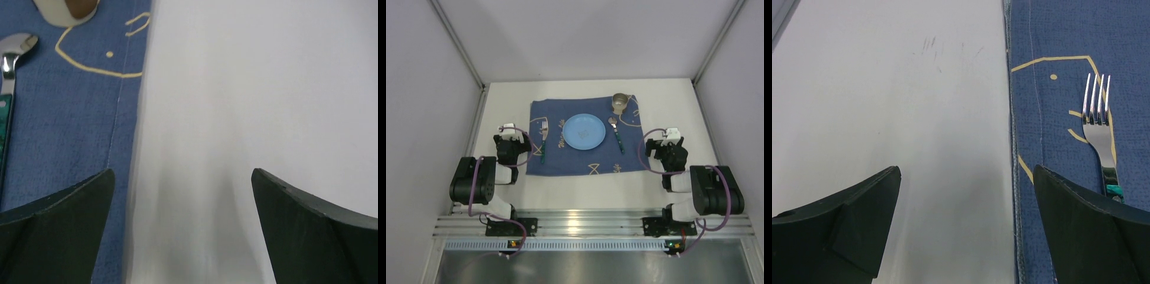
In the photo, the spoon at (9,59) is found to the left of the gripper.
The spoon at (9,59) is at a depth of 22.5 cm.
